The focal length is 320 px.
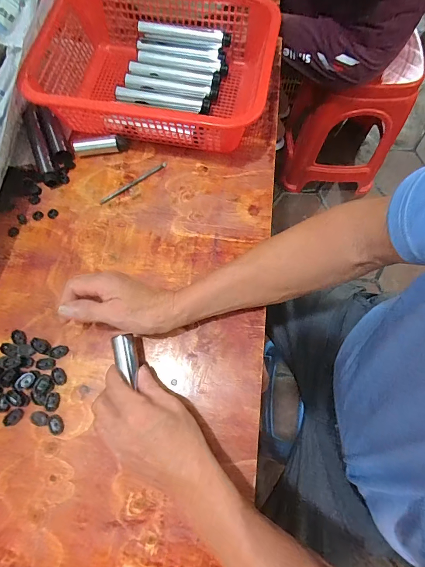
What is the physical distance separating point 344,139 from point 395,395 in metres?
1.378

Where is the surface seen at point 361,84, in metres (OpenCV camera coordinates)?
(0.373, -0.499, 0.793)

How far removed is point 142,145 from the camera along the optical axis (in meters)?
0.496

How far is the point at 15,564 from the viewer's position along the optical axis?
1.108ft

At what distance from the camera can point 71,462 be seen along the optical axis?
1.202 ft

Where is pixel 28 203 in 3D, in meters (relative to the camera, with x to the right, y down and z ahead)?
(-0.273, -0.118, 0.465)

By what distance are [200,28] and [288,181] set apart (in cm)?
74.1

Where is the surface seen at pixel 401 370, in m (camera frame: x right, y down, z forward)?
(0.165, 0.076, 0.281)

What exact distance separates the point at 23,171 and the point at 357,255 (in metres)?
0.489

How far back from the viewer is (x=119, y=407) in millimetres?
321

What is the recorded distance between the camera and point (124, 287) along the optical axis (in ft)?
1.148

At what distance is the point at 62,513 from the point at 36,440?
0.276ft

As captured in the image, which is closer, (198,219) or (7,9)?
(198,219)

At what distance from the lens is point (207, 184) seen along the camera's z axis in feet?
1.568

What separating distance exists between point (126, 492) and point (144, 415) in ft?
0.391

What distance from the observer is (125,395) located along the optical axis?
32.7cm

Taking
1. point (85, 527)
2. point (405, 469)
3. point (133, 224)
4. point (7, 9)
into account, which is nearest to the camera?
point (405, 469)

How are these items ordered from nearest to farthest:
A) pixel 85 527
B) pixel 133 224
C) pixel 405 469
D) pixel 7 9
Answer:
pixel 405 469 → pixel 85 527 → pixel 133 224 → pixel 7 9

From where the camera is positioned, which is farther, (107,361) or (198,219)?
(198,219)

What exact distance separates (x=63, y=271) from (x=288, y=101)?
125.0cm

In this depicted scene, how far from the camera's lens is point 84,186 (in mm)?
477

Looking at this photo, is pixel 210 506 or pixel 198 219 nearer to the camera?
pixel 210 506

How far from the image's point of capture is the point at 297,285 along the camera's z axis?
14.38 inches
